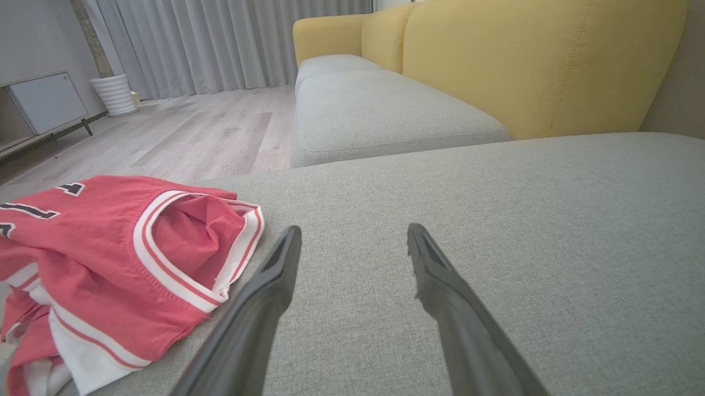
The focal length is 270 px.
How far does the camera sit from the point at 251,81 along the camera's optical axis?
11.259 ft

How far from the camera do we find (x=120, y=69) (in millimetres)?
3078

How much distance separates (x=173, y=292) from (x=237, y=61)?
3888mm

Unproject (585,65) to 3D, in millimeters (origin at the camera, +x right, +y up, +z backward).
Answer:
(498, 310, -550)

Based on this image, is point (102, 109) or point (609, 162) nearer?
point (609, 162)

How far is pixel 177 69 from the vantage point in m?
3.239

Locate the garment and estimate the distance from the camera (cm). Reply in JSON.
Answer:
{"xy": [104, 263], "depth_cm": 19.1}

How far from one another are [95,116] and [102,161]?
1553 mm

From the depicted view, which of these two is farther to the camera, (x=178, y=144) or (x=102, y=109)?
(x=102, y=109)

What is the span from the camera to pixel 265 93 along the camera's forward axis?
3.101 m

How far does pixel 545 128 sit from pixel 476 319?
0.766 metres

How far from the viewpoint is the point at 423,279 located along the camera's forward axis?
0.084m

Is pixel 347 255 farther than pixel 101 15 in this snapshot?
No

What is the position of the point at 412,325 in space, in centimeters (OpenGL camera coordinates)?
(4.5, -8.7, -20.1)

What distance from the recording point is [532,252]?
24.5cm

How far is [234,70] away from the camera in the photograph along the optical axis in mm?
3344

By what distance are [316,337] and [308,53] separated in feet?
9.535

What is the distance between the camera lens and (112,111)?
2.664 meters
